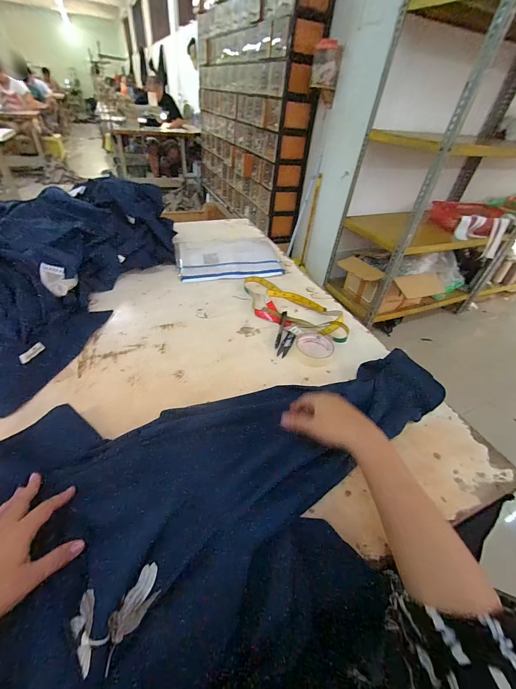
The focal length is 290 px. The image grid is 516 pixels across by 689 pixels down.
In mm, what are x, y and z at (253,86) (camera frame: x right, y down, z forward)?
(-29, -1801, 2003)

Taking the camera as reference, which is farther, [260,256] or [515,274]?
[515,274]

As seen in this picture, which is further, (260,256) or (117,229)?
(260,256)

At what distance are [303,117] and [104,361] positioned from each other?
2.05 m

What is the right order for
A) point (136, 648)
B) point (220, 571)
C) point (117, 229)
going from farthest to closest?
point (117, 229) > point (220, 571) > point (136, 648)

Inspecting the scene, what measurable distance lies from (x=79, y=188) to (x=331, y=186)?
4.892ft

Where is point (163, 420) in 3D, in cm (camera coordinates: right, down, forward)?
(-15.1, 12.1, 45.6)

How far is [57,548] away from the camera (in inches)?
11.99

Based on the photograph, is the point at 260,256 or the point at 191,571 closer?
the point at 191,571

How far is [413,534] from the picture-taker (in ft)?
1.01

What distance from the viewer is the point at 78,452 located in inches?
15.53

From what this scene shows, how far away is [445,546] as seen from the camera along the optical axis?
0.971 ft

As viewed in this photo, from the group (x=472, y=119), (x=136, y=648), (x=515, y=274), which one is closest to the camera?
(x=136, y=648)

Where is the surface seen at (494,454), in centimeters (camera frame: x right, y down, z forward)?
(38.1, 17.7, 46.2)

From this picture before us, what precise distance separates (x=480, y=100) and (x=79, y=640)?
8.747 feet

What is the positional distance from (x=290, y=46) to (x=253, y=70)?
1.350ft

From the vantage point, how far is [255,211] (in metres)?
2.44

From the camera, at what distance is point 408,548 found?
30.4 cm

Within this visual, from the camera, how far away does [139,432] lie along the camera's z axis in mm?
437

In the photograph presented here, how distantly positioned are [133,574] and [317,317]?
23.04 inches

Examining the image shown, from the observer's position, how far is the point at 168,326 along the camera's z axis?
0.66 meters

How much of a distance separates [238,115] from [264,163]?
615 mm

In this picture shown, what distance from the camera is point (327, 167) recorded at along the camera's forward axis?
1.84 metres
